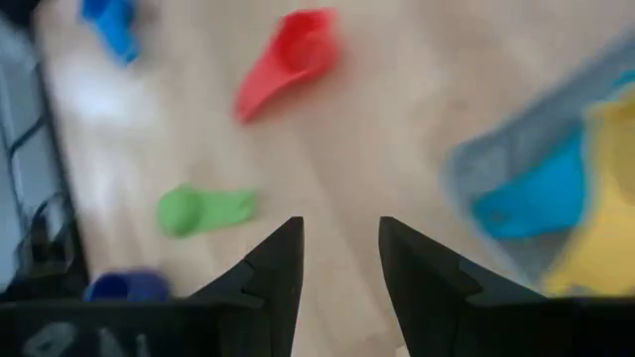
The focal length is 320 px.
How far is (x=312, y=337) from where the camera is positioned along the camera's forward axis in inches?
11.12

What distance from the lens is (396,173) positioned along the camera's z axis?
0.272 meters

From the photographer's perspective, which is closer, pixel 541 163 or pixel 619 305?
pixel 619 305

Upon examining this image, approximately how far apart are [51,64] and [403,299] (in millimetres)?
634

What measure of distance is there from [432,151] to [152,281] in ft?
1.011

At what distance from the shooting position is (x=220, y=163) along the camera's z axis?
0.346 meters

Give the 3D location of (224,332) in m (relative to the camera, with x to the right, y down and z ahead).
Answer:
(-0.010, 0.017, 0.035)

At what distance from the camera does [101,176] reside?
420mm

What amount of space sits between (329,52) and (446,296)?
254 millimetres

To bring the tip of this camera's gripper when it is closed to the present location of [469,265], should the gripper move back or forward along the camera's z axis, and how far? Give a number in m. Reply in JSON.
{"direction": "back", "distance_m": 0.037}

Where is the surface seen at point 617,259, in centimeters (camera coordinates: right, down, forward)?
(15.1, 4.2, 16.1)

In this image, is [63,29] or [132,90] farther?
[63,29]

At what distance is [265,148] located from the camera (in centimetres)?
32.6

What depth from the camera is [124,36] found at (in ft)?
1.288

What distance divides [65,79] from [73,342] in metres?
0.586

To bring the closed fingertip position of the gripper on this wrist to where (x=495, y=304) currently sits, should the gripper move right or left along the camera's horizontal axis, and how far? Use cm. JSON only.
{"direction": "right", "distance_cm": 2.0}

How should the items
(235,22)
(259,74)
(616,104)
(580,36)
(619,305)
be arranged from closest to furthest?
(619,305) < (616,104) < (580,36) < (259,74) < (235,22)

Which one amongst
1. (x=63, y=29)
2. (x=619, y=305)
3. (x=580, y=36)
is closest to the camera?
(x=619, y=305)

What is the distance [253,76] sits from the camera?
314mm

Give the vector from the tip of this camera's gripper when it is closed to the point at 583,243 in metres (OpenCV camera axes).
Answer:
(0.131, 0.017, 0.060)

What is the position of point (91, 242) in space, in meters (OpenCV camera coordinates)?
(-0.291, 0.086, 0.413)

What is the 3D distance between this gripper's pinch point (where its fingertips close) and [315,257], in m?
0.190

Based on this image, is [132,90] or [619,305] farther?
[132,90]

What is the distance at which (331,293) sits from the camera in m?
0.281

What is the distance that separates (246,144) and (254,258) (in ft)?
0.896

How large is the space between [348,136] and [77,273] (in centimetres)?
38.5

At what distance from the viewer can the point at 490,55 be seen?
0.832ft
